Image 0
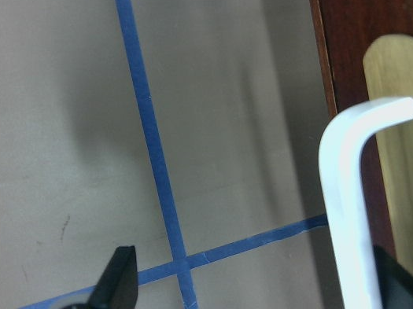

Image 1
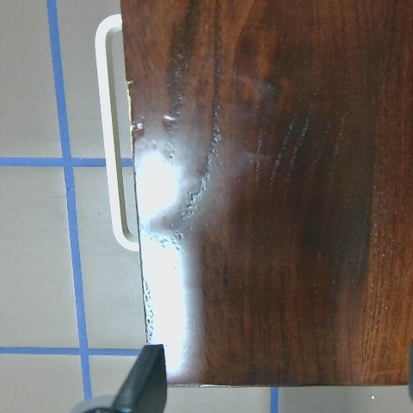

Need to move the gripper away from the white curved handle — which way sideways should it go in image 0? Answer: left
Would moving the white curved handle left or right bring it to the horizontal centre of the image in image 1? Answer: right
